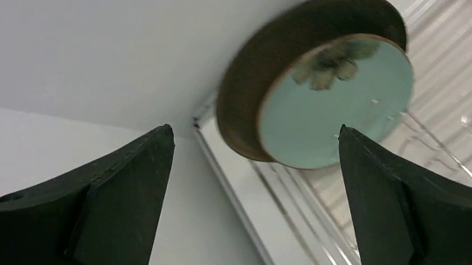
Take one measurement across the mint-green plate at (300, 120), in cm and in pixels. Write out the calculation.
Physical size ≈ 19.4 cm
Opposite edges: (259, 140), (409, 62)
Size in pixels = √((409 − 259)² + (140 − 62)²) = 169 px
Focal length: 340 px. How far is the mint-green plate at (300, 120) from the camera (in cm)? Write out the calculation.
Distance from the camera = focal length × physical size ÷ size in pixels = 340 × 19.4 ÷ 169 = 39.0 cm
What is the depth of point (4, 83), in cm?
48.2
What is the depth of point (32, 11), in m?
0.437
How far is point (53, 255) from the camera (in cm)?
6.8
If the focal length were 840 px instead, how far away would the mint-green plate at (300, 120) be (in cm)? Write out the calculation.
Distance from the camera = focal length × physical size ÷ size in pixels = 840 × 19.4 ÷ 169 = 96.4 cm
